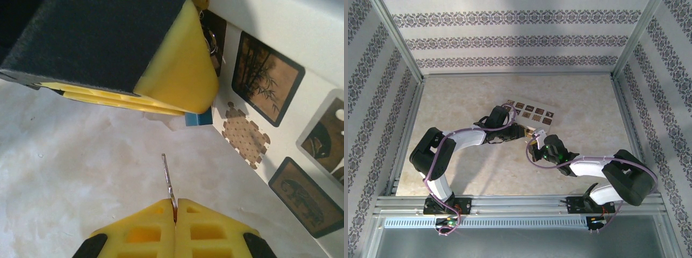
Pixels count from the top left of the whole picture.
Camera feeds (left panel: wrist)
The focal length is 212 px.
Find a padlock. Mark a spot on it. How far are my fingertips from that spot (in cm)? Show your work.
Where the fingertips would meet: pixel (173, 210), depth ≈ 9.3 cm
Padlock: pixel (197, 118), depth ≈ 9.0 cm
Ahead = object depth - fingertip depth = 9.0 - 9.3 = -0.3 cm
Right of the fingertips ≈ 1.0 cm
Down from the fingertips ≈ -4.1 cm
Distance = sqrt(ahead^2 + right^2 + down^2) = sqrt((-0.3)^2 + 1.0^2 + (-4.1)^2) = 4.2 cm
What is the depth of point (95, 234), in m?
0.064
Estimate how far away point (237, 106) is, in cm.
9.7
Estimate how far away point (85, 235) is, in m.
0.156
